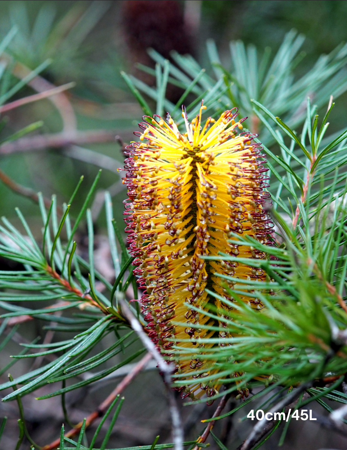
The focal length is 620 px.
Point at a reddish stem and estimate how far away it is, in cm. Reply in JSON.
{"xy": [305, 192], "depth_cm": 27.6}
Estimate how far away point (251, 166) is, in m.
0.249
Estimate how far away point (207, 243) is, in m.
0.248
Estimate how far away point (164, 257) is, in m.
0.252
